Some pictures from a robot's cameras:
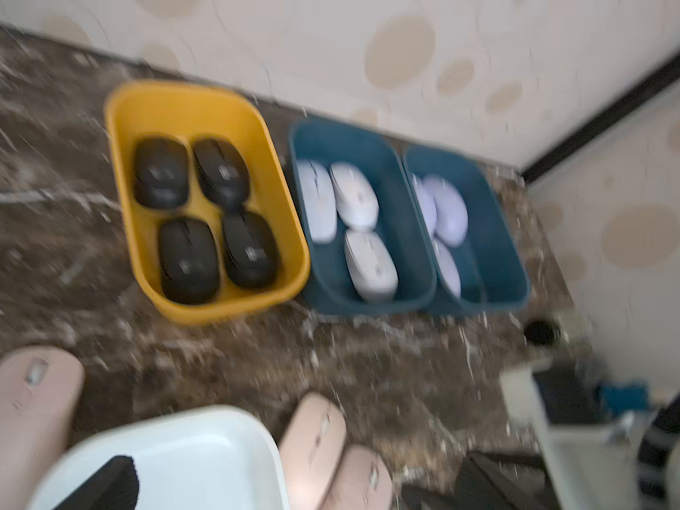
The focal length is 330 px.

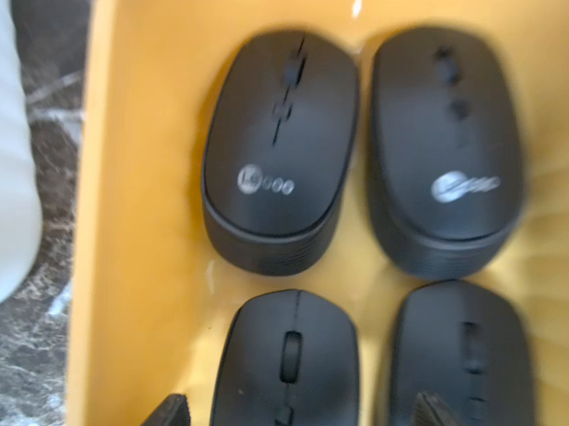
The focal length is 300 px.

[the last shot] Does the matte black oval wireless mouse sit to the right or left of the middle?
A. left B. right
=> B
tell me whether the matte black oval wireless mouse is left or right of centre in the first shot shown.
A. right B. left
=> B
